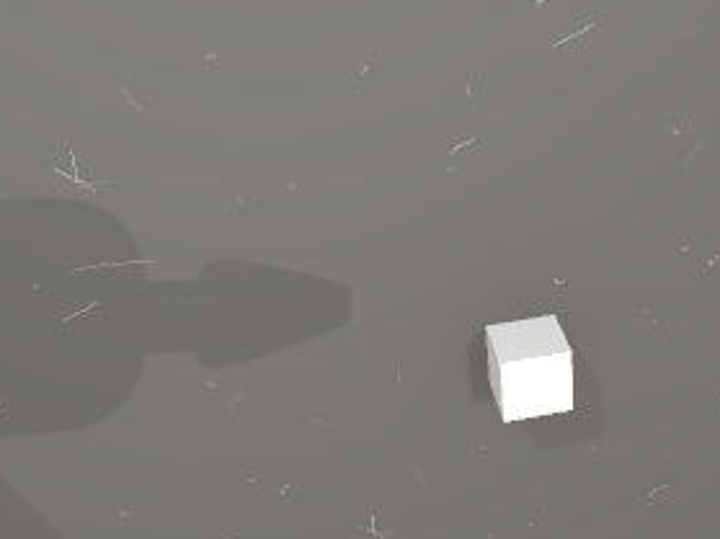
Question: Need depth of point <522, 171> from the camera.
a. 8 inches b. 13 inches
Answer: b. 13 inches

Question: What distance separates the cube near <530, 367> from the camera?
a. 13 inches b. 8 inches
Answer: a. 13 inches

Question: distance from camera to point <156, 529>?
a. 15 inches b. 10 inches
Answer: a. 15 inches

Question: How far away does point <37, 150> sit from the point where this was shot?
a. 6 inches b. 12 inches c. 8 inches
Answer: b. 12 inches

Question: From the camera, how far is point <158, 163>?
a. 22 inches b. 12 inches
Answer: b. 12 inches

